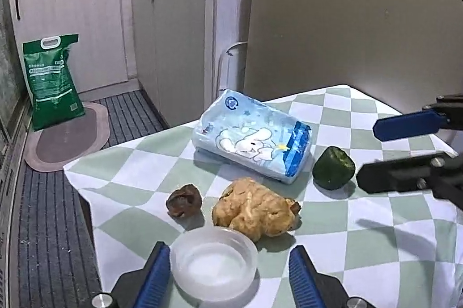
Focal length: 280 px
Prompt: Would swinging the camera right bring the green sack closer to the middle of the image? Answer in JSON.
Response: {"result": "no"}

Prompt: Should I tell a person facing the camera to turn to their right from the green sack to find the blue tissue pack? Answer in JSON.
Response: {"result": "no"}

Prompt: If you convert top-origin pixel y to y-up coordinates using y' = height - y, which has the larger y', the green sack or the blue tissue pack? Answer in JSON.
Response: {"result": "the green sack"}

